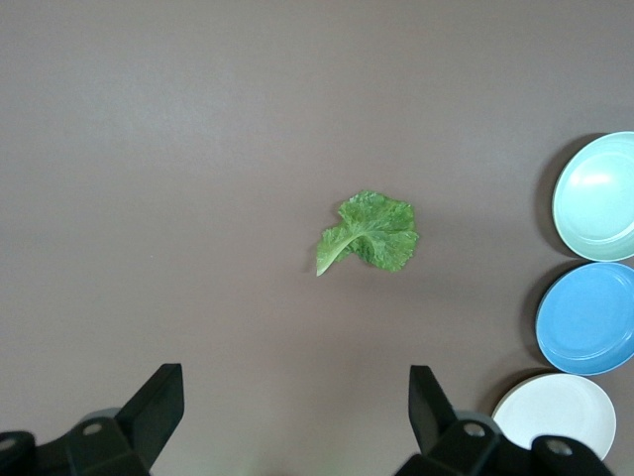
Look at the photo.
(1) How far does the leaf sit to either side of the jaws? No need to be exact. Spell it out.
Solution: right by nine centimetres
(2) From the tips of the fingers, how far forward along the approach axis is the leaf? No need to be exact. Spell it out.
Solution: forty-two centimetres
